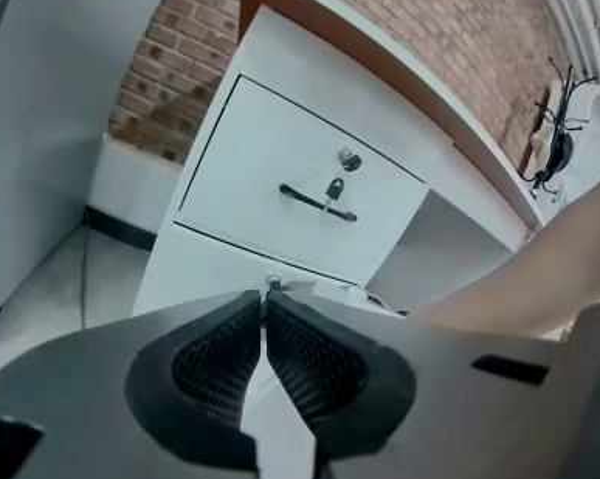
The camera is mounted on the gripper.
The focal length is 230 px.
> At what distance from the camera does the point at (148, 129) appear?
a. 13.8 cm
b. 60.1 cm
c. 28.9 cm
b
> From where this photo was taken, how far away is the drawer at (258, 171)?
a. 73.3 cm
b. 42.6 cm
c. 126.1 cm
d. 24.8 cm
d
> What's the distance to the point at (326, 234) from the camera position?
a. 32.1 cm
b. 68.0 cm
a
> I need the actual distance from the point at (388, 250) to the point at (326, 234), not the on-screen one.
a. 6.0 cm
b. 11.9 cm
b
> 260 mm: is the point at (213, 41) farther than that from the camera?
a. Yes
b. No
a
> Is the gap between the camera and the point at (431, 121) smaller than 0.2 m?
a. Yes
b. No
b
